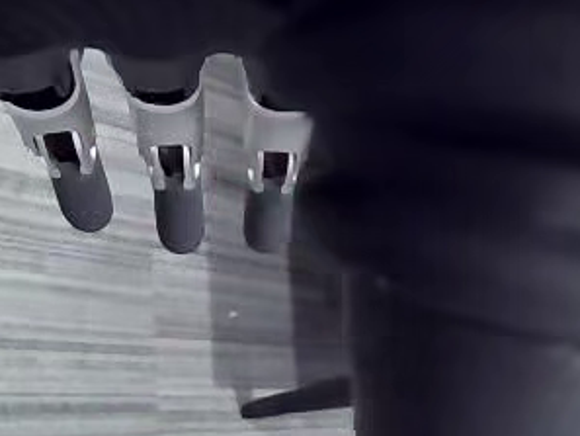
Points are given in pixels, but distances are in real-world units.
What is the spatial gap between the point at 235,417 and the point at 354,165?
74.0 centimetres

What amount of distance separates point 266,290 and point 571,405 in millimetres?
794

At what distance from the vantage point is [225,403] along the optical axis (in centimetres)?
73.7

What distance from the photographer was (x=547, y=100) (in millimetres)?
47

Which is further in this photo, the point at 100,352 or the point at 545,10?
the point at 100,352

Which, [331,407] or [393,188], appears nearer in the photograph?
[393,188]

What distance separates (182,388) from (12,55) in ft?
2.156

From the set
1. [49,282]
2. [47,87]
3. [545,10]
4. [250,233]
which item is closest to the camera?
[545,10]

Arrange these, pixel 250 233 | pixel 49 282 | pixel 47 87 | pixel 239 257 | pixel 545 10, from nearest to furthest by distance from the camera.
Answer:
pixel 545 10
pixel 47 87
pixel 250 233
pixel 49 282
pixel 239 257

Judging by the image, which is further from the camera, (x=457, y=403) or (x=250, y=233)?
(x=250, y=233)

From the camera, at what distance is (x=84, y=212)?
7.23 inches

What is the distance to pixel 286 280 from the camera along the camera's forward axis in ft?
2.842

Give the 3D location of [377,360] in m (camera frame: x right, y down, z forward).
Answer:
(0.009, 0.015, 0.059)

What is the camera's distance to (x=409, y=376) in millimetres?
56

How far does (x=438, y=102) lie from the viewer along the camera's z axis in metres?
0.049

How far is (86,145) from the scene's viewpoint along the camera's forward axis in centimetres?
15.5

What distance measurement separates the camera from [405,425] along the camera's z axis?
59 mm

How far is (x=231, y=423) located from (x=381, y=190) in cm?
73.8

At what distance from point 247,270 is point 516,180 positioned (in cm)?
78.7

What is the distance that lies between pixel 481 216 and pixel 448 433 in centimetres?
2.2

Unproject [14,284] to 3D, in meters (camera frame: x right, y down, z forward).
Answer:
(-0.293, 0.072, 0.627)

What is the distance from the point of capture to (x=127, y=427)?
2.134 ft

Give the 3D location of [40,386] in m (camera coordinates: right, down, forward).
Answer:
(-0.266, 0.178, 0.607)
